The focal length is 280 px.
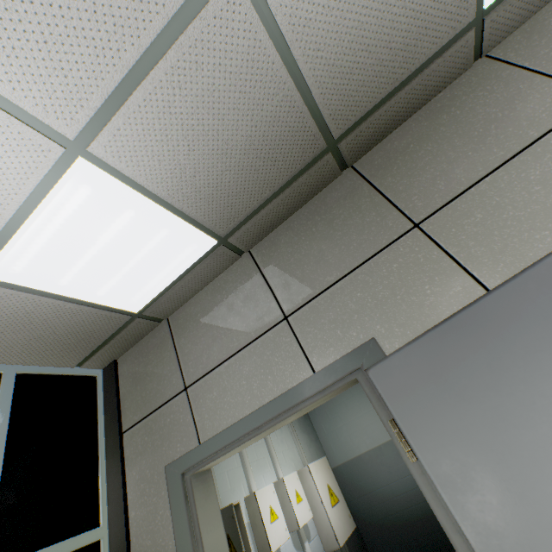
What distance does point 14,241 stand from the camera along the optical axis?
4.81ft

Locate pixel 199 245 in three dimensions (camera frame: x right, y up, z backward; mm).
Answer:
(-553, 222, -1999)

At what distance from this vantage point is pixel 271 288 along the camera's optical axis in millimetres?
2012

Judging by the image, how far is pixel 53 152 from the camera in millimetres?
1241

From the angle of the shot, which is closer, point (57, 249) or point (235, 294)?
point (57, 249)

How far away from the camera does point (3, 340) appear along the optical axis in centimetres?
196

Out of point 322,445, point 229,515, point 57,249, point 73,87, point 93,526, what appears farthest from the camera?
point 322,445

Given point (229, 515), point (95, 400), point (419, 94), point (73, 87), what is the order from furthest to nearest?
point (95, 400), point (229, 515), point (419, 94), point (73, 87)

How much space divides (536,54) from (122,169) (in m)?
2.38

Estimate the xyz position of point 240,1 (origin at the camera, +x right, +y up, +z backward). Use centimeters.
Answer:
(-14, 110, -110)

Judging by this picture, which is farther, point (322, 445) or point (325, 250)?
point (322, 445)

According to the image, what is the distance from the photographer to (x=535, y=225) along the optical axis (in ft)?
4.32

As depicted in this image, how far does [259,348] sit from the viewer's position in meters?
1.90

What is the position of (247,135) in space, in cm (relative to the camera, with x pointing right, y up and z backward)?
(-16, 78, -153)

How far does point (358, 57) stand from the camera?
56.8 inches

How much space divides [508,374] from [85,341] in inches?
110

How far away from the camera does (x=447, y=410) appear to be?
1152 millimetres

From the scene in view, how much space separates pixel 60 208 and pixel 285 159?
1.28 m

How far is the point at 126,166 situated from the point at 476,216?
1.84 metres

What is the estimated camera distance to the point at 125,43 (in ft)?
3.51

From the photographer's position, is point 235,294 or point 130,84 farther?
point 235,294

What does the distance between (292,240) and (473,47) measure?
1581mm

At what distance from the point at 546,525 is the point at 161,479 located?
210 centimetres
